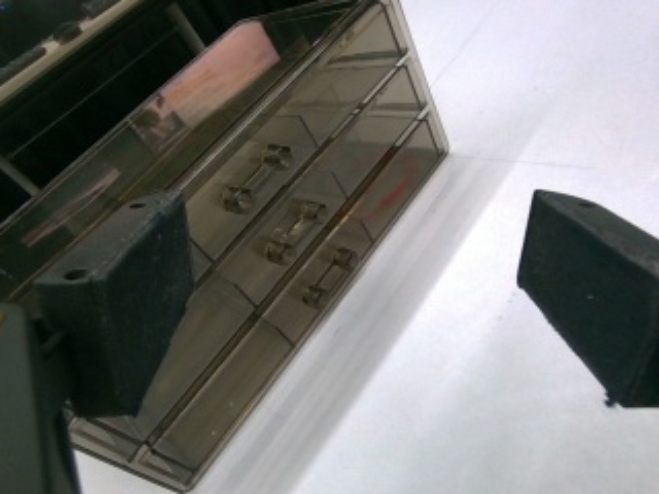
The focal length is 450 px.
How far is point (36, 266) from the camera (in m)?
0.24
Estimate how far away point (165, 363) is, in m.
0.18
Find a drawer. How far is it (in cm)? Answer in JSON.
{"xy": [198, 431], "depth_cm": 19.6}
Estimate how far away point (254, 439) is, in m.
0.20
